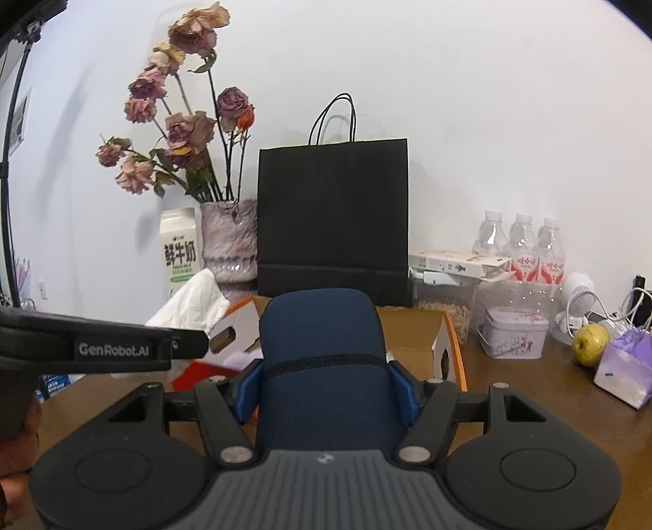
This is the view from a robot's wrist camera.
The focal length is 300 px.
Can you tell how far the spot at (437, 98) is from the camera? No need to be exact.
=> approximately 45 cm
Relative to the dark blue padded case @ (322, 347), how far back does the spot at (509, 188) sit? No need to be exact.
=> approximately 34 cm
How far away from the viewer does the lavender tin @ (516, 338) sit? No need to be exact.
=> approximately 40 cm
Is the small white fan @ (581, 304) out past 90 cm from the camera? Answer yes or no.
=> no
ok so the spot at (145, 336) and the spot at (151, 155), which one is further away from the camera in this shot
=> the spot at (151, 155)
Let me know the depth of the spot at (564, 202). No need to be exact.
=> approximately 43 cm
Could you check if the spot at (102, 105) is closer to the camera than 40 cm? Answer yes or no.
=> no
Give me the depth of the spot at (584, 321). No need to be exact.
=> approximately 42 cm
